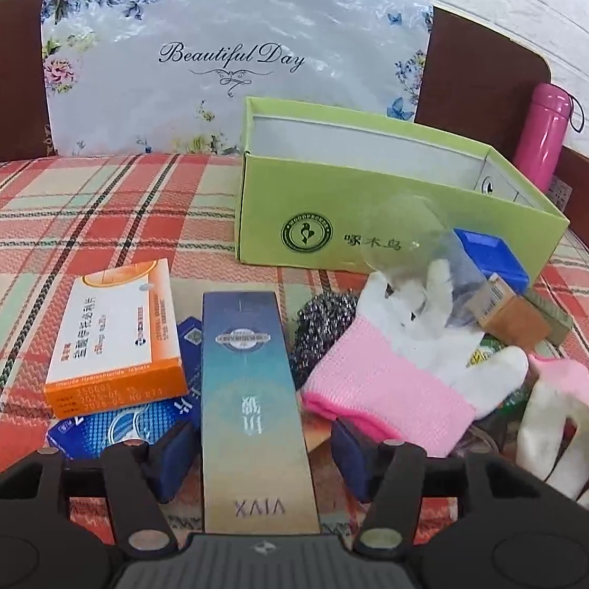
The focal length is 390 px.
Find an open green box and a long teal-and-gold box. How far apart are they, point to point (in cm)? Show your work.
Open green box: pixel (374, 230), depth ≈ 26.8 cm
Long teal-and-gold box: pixel (253, 395), depth ≈ 14.3 cm
Offset in the image plane ≈ 12.6 cm
Depth offset = 26.8 − 14.3 = 12.5 cm
Total distance = √(offset in the image plane² + depth offset²) = √(12.6² + 12.5²) = 17.7 cm
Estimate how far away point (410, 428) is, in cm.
16.2
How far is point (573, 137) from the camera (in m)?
0.45
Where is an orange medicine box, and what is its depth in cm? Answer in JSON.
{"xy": [115, 336], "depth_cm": 18.3}
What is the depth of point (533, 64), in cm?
36.1
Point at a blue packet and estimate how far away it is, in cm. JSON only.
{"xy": [111, 426], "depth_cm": 16.4}
